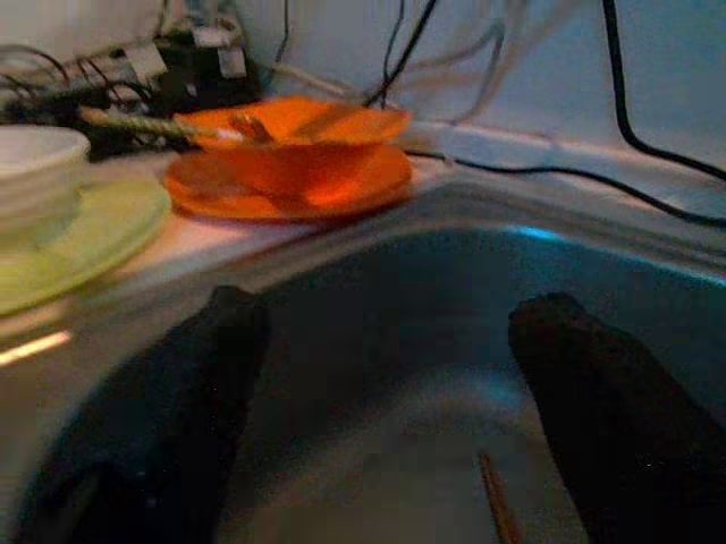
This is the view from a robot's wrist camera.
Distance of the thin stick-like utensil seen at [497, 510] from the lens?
The thin stick-like utensil seen at [497, 510] sits about 318 mm away.
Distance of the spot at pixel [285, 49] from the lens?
The spot at pixel [285, 49] sits about 635 mm away.
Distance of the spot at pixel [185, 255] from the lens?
The spot at pixel [185, 255] sits about 302 mm away.
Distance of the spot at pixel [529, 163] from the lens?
The spot at pixel [529, 163] sits about 420 mm away.
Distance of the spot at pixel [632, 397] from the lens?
The spot at pixel [632, 397] sits about 65 mm away.
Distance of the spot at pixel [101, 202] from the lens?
The spot at pixel [101, 202] sits about 336 mm away.
